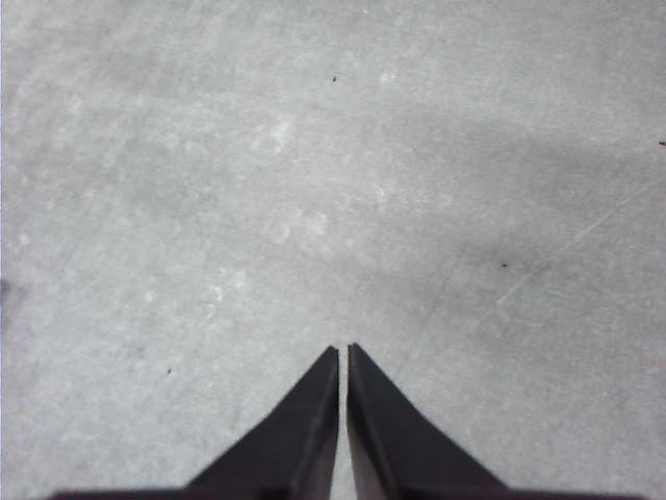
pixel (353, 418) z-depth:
4.0 inches.
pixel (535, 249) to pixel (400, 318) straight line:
3.7 inches.
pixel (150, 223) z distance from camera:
13.9 inches.
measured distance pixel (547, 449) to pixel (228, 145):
11.5 inches.
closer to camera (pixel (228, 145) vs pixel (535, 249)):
Pixel (535, 249).
